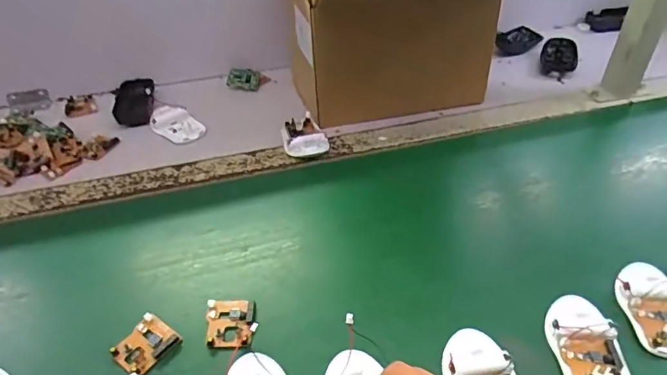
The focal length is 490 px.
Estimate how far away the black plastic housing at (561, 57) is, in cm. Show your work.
Edge pixels: (558, 37), (558, 81)
Actual span ≈ 7.7 cm
Apparent span = 81 − 37 = 44 px
Depth = focal length × actual span / apparent span = 490 × 7.7 / 44 = 85.8 cm
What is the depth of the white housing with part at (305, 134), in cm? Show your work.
Edge pixels: (292, 118), (312, 157)
Actual span ≈ 6.2 cm
Apparent span = √((312 − 292)² + (157 − 118)²) = 44 px
Depth = focal length × actual span / apparent span = 490 × 6.2 / 44 = 69.0 cm
